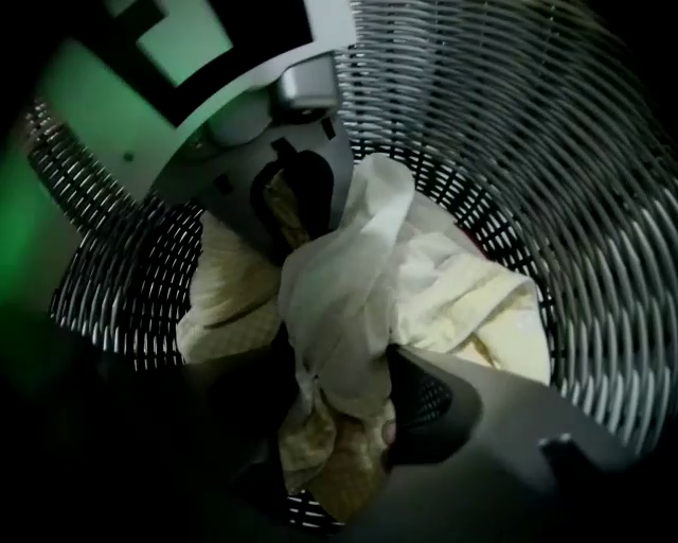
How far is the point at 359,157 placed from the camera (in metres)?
0.17

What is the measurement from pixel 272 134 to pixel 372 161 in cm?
8.7

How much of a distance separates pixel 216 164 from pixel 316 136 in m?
0.05

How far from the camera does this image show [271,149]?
0.06 metres

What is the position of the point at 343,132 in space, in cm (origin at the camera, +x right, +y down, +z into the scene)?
(0.0, -8.7, 8.5)

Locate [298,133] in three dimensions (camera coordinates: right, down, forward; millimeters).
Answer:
(-23, -67, 65)

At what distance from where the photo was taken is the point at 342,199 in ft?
0.40

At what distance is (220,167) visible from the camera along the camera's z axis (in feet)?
0.18

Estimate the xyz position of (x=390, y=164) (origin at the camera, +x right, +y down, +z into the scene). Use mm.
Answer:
(39, -84, 116)

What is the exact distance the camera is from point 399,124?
11.3cm

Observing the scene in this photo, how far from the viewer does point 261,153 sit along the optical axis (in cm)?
6.1

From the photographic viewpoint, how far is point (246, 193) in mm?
70

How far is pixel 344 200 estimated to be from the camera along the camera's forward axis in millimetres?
126

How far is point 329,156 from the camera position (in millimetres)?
85
